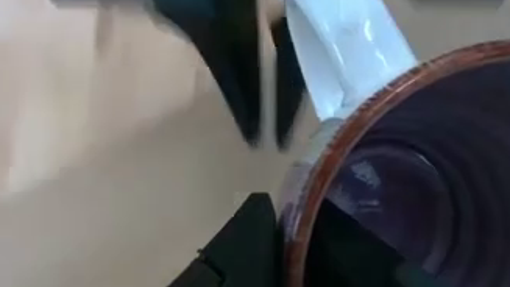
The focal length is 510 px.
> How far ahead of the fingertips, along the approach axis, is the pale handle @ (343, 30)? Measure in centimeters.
0.8
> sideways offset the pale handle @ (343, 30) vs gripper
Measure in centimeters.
right 1.2
